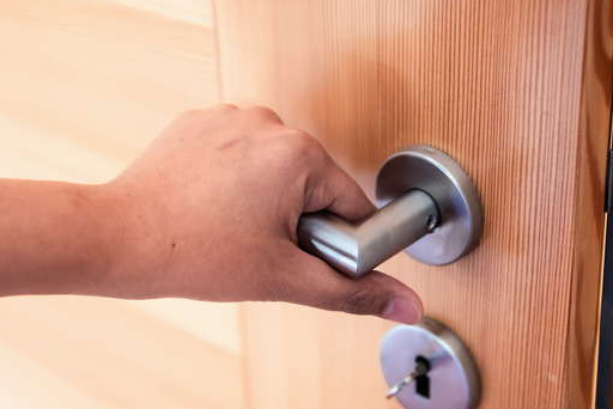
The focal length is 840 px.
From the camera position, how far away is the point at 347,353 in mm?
393

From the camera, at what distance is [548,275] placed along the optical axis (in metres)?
0.30

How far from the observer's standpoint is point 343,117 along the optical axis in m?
0.35

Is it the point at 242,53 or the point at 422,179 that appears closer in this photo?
the point at 422,179

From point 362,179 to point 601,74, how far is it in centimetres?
11

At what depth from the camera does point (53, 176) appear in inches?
20.8

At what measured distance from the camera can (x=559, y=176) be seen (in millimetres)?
286

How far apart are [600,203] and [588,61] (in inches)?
2.1

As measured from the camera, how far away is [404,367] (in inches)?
14.3

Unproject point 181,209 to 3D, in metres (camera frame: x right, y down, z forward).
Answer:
(-0.05, 0.00, 0.34)

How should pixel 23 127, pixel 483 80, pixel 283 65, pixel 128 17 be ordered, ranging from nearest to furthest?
pixel 483 80 → pixel 283 65 → pixel 128 17 → pixel 23 127

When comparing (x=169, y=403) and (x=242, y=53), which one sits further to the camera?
(x=169, y=403)

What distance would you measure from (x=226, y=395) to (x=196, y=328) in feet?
0.14

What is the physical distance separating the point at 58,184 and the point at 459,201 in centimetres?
16

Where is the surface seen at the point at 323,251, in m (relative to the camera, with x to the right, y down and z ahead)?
(0.01, 0.02, 0.33)

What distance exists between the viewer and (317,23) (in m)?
0.34

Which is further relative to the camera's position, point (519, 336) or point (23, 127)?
point (23, 127)

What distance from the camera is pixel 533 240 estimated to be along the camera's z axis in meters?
0.30

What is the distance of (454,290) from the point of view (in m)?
0.34

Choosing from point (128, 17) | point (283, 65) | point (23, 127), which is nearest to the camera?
point (283, 65)

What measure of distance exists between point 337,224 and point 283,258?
0.09 feet

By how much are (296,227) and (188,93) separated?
12 cm

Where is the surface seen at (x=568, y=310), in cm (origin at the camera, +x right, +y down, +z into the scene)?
(9, 4, 30)
